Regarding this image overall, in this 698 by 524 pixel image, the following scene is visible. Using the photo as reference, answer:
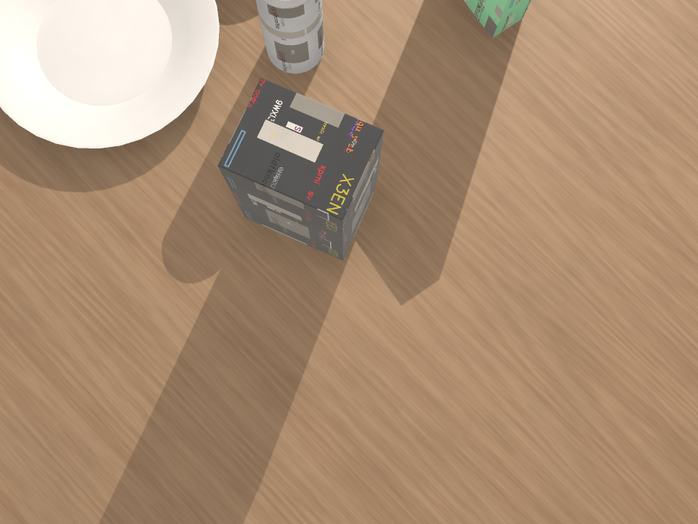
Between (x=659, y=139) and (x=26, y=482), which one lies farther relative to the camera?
(x=659, y=139)

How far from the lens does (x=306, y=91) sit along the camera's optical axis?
751 mm

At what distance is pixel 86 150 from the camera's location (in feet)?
2.429

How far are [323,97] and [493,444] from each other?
0.344 m

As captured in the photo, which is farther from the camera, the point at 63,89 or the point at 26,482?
the point at 63,89

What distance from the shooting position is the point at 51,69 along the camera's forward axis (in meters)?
0.749

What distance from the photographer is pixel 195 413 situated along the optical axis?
0.700 metres

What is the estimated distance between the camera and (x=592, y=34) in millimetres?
762

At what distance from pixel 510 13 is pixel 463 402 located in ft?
1.131

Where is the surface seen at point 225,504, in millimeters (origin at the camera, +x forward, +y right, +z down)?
(688, -104, 204)

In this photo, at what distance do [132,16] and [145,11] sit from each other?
0.51 inches

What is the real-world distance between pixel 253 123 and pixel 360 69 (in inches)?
8.29

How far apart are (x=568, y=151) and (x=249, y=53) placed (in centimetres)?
30.6

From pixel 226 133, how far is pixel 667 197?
0.402 metres

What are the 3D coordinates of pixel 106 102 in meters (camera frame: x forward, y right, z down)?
(0.744, -0.220, -0.145)

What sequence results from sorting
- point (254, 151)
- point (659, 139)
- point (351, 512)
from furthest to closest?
point (659, 139)
point (351, 512)
point (254, 151)

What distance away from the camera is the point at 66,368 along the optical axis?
706 millimetres

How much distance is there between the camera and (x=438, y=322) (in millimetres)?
715

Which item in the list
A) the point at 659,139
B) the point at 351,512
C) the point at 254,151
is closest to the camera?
the point at 254,151

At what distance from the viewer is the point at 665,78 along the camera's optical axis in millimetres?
755

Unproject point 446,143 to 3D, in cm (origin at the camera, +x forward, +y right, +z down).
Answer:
(74.3, 8.9, -10.7)

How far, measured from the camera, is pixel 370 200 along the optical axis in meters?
0.734
